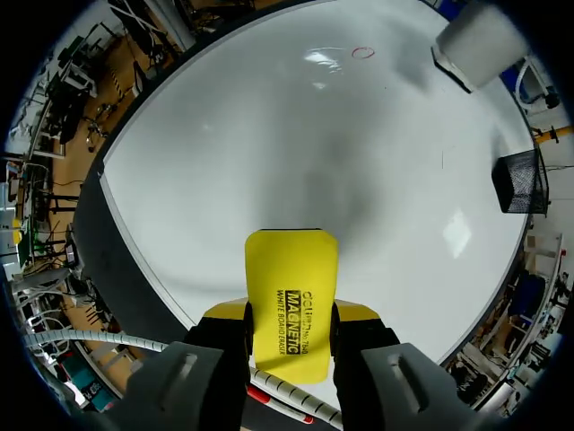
[request] I'm wondering how far the surface at <174, 93> is from the surface at <206, 260>.
[reply] They're about 8.1 inches apart.
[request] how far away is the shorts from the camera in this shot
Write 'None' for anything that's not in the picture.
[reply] None
[request] Point to a yellow eraser, then give the depth in inches. Write 'None' for anything that's not in the picture.
[reply] <291, 279>, 3.5 inches
[request] I want to know how far the surface at <378, 291> is from the camera.
[reply] Estimated at 6.4 inches.
